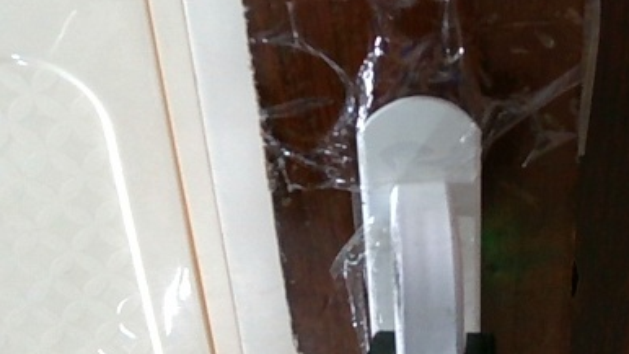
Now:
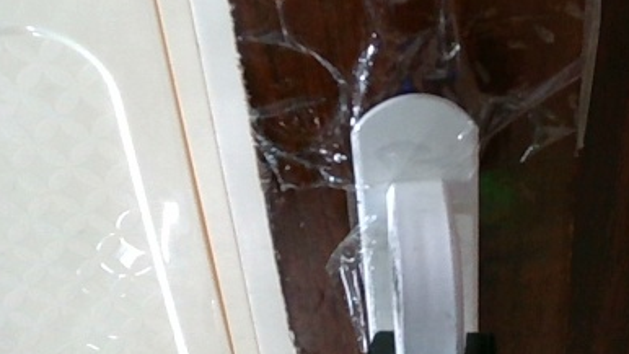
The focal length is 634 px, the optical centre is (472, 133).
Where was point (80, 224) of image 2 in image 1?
[67, 263]
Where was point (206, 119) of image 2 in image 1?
[202, 156]
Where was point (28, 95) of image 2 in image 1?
[17, 127]
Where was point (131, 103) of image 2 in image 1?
[124, 137]
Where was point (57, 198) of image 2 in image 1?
[44, 235]
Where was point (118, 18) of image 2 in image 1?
[113, 48]
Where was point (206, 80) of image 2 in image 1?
[203, 114]
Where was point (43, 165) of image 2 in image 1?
[30, 201]
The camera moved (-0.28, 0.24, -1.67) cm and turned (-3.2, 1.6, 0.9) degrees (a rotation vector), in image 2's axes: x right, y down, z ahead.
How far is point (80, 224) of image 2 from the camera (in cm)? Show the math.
In image 1: (67, 263)
Lens distortion: small
Corrected for the turn = (67, 263) rotated by (3.2, -1.6, -0.9) degrees = (48, 235)
Disparity in x = 48 - 80 = -32 px
Pixels from centre = 48 - 472 = -424 px
Depth = (focal length * move right - pixels from centre * move ahead) / disparity = (634 * (-0.28) - (-424) * (-1.67)) / (-32) = (-177.52 - 708.08) / (-32) = -885.6 / (-32) = 27.7 cm
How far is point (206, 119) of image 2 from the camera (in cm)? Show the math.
In image 1: (202, 156)
Lens distortion: small
Corrected for the turn = (202, 156) rotated by (3.2, -1.6, -0.9) degrees = (181, 125)
Disparity in x = 181 - 206 = -25 px
Pixels from centre = 181 - 472 = -291 px
Depth = (focal length * move right - pixels from centre * move ahead) / disparity = (634 * (-0.28) - (-291) * (-1.67)) / (-25) = (-177.52 - 485.97) / (-25) = -663.49 / (-25) = 26.5 cm
